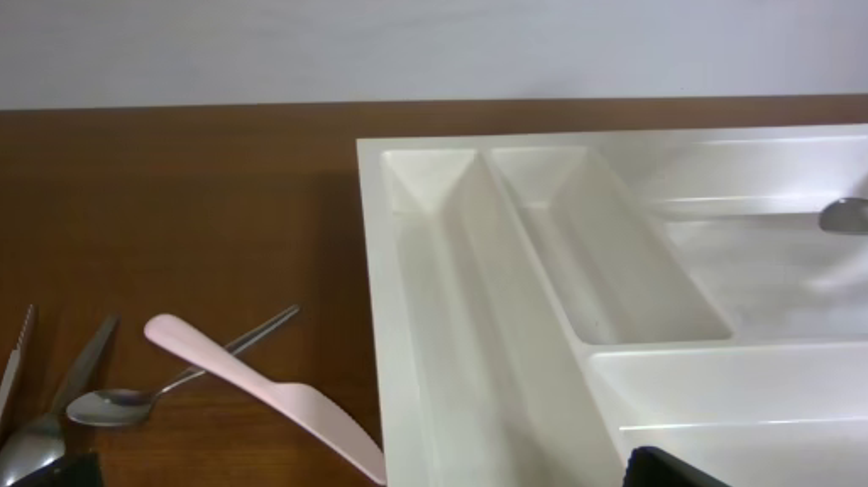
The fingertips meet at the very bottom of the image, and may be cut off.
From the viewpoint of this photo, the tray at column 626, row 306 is 34.3 centimetres away.
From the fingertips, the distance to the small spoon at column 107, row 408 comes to 22.8 centimetres.
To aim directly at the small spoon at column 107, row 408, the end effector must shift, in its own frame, down.
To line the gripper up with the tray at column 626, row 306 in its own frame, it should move 16.3 centimetres to the right and 9.1 centimetres down.
